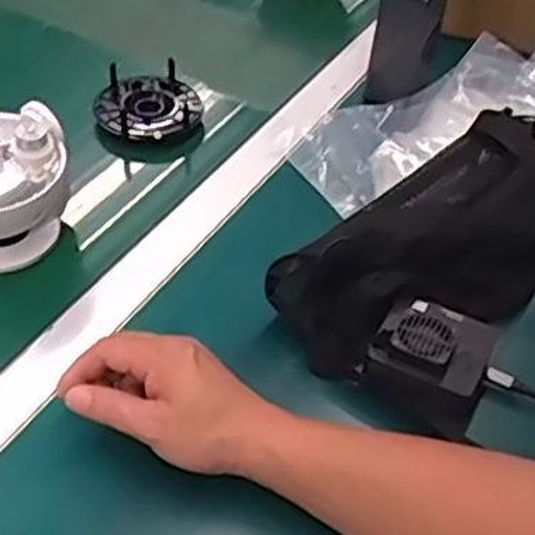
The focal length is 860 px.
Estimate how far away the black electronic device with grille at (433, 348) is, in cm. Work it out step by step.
Endpoints: (382, 322), (487, 365)
True size ≈ 7.9 cm
Size in pixels = √((487 − 382)² + (365 − 322)²) = 113 px
Distance from the camera = focal length × true size ÷ size in pixels = 860 × 7.9 ÷ 113 = 60.1 cm
